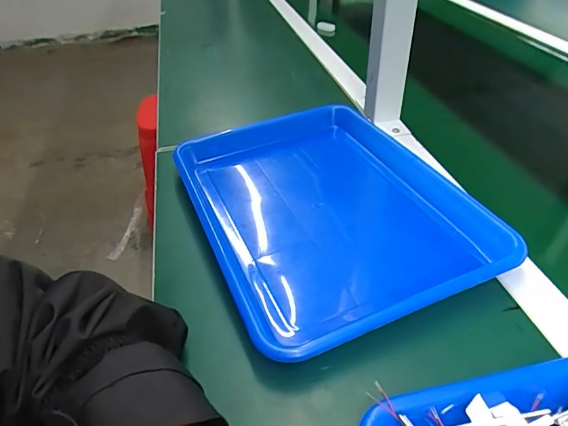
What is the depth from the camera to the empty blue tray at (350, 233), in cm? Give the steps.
Opposite edges: (254, 346), (516, 231)
True size across the view ≈ 30.2 cm
Size in pixels = √((516 - 254)² + (346 - 231)²) = 286 px
Focal length ≈ 420 px
Distance from the camera = focal length · true size / size in pixels = 420 · 30.2 / 286 = 44.3 cm
